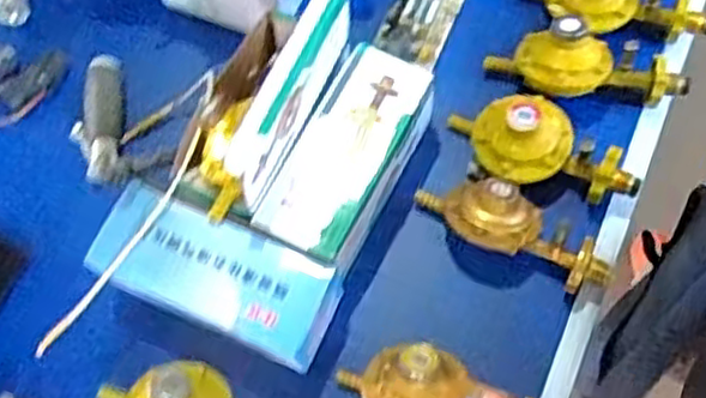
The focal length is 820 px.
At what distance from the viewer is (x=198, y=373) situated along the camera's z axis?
25.08 inches

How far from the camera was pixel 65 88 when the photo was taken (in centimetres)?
76.3

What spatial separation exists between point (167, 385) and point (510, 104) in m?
0.363

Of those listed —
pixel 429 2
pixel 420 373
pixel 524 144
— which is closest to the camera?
pixel 420 373

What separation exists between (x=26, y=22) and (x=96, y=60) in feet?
0.323

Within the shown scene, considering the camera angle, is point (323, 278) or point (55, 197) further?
point (55, 197)

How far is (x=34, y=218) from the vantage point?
0.732 m

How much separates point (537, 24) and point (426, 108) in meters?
0.187

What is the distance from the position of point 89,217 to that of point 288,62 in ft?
0.784

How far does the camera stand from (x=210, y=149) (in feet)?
2.107

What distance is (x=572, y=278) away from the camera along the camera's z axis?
2.154 feet

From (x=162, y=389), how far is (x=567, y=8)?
1.558ft

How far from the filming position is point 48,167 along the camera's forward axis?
0.744m

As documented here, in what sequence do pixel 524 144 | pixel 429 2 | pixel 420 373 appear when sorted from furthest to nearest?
pixel 429 2
pixel 524 144
pixel 420 373

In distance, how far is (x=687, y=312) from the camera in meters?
0.641

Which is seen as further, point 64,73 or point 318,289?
point 64,73

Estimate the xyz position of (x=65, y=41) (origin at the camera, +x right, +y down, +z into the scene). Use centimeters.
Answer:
(-26.9, -14.7, 77.4)

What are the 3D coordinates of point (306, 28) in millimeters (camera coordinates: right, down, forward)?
(-35, -128, 615)

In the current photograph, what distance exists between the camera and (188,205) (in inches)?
25.36

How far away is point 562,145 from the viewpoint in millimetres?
685

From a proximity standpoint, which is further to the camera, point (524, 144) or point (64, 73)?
point (64, 73)

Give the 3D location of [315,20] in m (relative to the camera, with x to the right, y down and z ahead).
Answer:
(-0.028, -0.134, 0.616)

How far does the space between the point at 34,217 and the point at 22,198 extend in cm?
2.2
